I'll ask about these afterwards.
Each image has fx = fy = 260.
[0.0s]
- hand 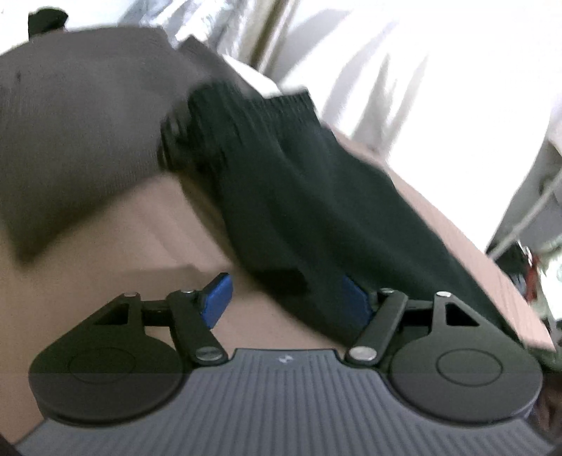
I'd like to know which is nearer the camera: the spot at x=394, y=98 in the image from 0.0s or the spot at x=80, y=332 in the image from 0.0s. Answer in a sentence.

Between the spot at x=394, y=98 in the image from 0.0s and the spot at x=80, y=332 in the image from 0.0s, the one closer to the camera is the spot at x=80, y=332 in the image from 0.0s.

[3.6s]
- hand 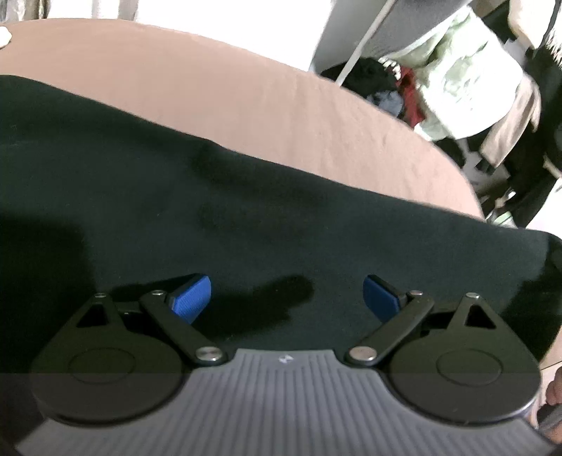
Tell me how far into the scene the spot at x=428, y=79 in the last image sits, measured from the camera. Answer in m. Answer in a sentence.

The distance from the camera to the spot at x=428, y=79 in the last image comes out to 0.758 metres.

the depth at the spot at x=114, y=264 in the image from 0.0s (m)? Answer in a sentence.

Relative to the camera, the spot at x=114, y=264 in the image from 0.0s sits at a depth of 0.141 metres.

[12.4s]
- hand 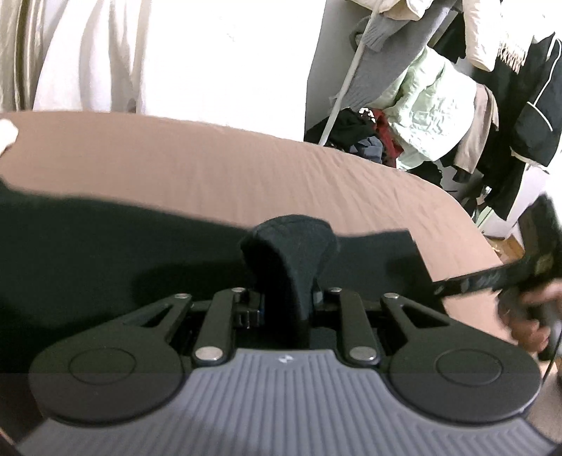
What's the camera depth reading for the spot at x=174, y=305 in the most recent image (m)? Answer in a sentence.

The spot at x=174, y=305 in the most recent image is at a depth of 0.090 metres.

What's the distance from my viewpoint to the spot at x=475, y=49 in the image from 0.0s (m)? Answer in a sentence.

The spot at x=475, y=49 in the image from 0.0s appears at a camera distance of 0.469 metres.

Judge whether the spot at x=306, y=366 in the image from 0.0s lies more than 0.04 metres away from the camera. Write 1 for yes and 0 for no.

1

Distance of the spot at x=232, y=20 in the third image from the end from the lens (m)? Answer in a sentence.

Seen from the camera, the spot at x=232, y=20 in the third image from the end lies at a depth of 0.874 metres.

